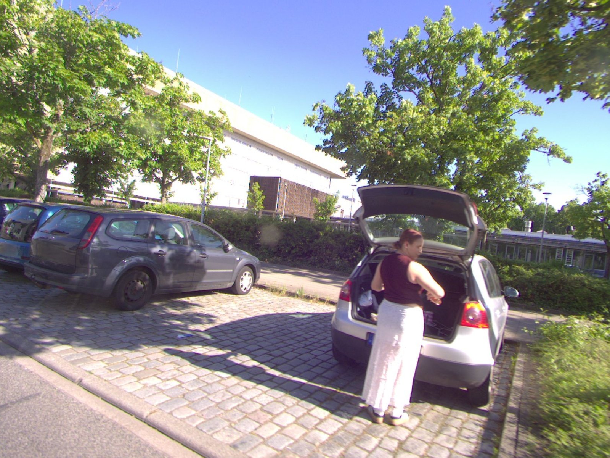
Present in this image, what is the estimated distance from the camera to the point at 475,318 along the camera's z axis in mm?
3440

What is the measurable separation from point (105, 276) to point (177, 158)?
14.7 m

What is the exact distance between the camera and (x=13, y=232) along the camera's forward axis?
23.4 feet

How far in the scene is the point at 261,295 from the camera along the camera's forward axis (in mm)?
8373

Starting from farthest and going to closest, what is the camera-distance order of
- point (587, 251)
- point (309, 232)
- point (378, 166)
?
point (587, 251) → point (309, 232) → point (378, 166)

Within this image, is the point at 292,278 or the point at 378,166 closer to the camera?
the point at 292,278

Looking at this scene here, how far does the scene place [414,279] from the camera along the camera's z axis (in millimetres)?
3125

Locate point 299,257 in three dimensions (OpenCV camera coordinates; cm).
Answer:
(-23, 106, 1429)

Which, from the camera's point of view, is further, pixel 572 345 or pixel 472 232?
pixel 572 345

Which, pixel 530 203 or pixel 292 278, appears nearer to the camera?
pixel 292 278

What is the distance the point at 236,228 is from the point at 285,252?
2.73 m

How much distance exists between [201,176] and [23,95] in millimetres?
14188

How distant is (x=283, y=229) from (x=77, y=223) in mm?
9316

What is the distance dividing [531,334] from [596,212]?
23871 millimetres

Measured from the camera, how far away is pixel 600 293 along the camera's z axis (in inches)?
364

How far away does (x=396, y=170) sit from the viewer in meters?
11.5

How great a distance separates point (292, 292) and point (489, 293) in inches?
213

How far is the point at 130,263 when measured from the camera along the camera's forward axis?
5.69 metres

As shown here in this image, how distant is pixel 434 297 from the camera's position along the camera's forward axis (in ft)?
10.9

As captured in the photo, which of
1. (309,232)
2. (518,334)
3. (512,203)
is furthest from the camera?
(512,203)

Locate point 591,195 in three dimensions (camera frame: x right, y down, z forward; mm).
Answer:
(19206, -2145, 24870)

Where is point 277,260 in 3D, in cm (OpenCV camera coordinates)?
(-102, 112, 1410)

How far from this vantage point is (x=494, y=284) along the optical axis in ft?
14.6
